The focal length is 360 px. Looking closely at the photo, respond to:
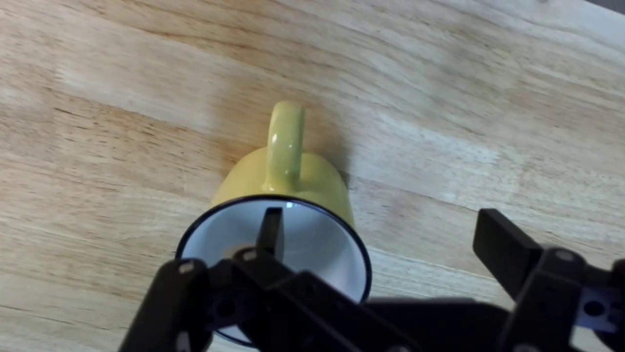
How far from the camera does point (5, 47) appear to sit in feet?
0.70

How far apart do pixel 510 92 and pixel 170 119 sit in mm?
214

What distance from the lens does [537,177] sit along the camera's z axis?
0.805ft

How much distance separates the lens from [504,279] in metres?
0.14

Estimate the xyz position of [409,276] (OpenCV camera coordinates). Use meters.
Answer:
(0.075, 0.078, 0.282)

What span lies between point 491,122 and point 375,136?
0.07 meters

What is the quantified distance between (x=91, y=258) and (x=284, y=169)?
0.20m

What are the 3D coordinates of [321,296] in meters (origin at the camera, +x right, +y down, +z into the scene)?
(0.002, 0.029, 0.088)

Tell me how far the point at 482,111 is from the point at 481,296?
0.507ft

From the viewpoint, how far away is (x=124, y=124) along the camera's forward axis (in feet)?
0.76

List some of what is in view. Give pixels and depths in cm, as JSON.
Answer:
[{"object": "handle", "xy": [285, 141], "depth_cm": 16.3}]

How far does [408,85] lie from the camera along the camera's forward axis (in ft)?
0.72

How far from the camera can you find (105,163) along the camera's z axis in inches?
9.55

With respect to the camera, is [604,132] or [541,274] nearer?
[541,274]

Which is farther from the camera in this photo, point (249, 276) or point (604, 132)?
point (604, 132)

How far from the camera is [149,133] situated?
0.23m

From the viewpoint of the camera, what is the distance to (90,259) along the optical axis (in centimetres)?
27.8

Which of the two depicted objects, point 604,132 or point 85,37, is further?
point 604,132
